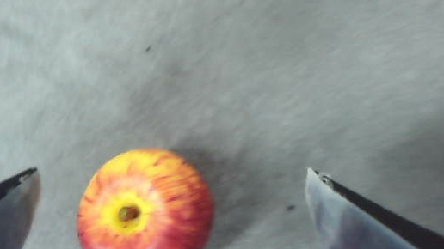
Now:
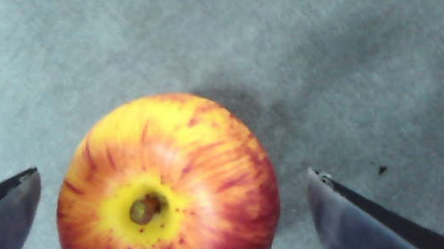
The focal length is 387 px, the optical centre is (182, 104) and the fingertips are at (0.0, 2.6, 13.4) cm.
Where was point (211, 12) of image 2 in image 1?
[184, 99]
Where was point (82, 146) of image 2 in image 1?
[95, 176]
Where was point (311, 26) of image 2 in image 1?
[246, 111]
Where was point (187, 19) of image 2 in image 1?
[169, 103]
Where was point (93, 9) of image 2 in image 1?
[110, 93]
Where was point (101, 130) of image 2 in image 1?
[106, 166]
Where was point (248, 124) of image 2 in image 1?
[198, 170]
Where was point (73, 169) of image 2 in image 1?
[89, 188]
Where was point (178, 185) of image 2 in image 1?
[146, 198]
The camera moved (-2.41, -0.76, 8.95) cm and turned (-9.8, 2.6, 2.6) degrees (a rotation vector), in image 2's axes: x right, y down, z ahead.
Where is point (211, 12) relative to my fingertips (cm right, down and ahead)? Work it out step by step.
In image 1: (184, 99)
Lens distortion: small
Without the rotation = (184, 99) rotated by (9.8, -2.6, -2.6) degrees = (165, 32)
Disparity in x = 165 - 211 = -46 px
Pixels from centre = 165 - 182 = -17 px
Depth = (focal length × move right - pixels from centre × move ahead) / disparity = (387 × (-2.41) - (-17) × 8.95) / (-46) = (-932.67 - (-152.15)) / (-46) = -780.52 / (-46) = 17.0 cm
Right of the camera = (x - centre x) × depth / focal length = (211 - 182) × 17.0 / 387 = 1.3 cm
Down from the camera = (y - centre y) × depth / focal length = (12 - 104) × 17.0 / 387 = -4.0 cm
From the fingertips = (right, down, depth) - fingertips = (1.3, -4.0, 17.0) - (0.0, 2.6, 13.4) = (1.3, -6.6, 3.6) cm
If I closed now, would that point be between the fingertips? no
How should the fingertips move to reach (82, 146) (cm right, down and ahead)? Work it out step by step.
In image 1: (95, 176)
Lens distortion: small
Without the rotation = (95, 176) rotated by (9.8, -2.6, -2.6) degrees = (80, 114)
Disparity in y = 114 - 146 = -32 px
Pixels from centre = 114 - 104 = 10 px
Depth = (focal length × move down - pixels from centre × move ahead) / disparity = (387 × (-0.76) - 10 × 8.95) / (-32) = (-294.12 - 89.5) / (-32) = -383.62 / (-32) = 12.0 cm
Right of the camera = (x - centre x) × depth / focal length = (82 - 182) × 12.0 / 387 = -3.1 cm
Down from the camera = (y - centre y) × depth / focal length = (146 - 104) × 12.0 / 387 = 1.3 cm
From the fingertips = (right, down, depth) - fingertips = (-3.1, 1.3, 12.0) - (0.0, 2.6, 13.4) = (-3.1, -1.3, -1.4) cm
If I closed now, would that point be between the fingertips? maybe
